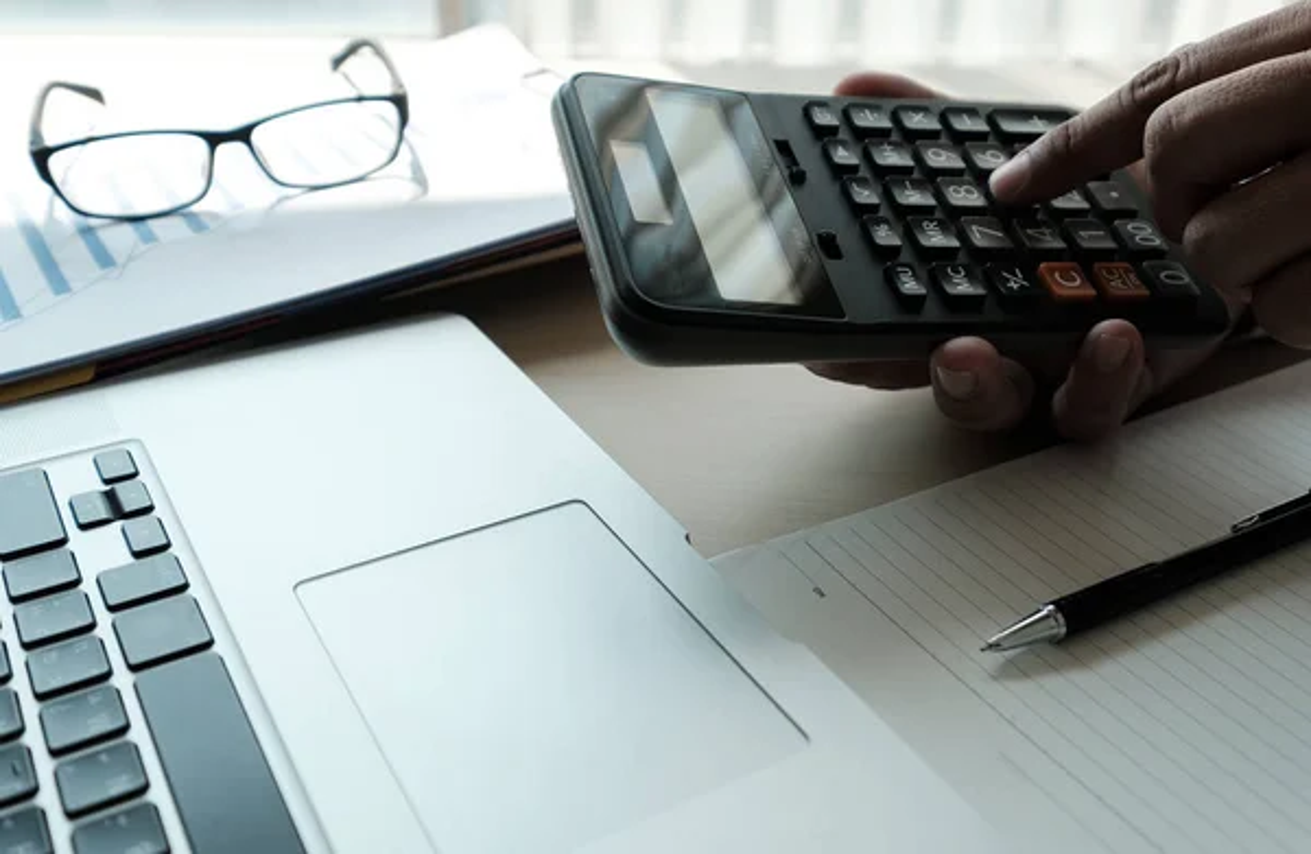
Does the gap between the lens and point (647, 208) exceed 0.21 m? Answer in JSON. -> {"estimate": true}
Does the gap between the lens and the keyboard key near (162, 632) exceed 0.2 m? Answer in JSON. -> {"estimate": true}
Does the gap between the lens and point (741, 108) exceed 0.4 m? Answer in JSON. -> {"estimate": true}
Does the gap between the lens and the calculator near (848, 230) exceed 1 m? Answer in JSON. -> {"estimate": false}
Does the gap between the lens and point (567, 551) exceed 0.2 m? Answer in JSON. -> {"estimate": true}
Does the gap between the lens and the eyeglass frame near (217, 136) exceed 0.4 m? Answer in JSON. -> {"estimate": true}
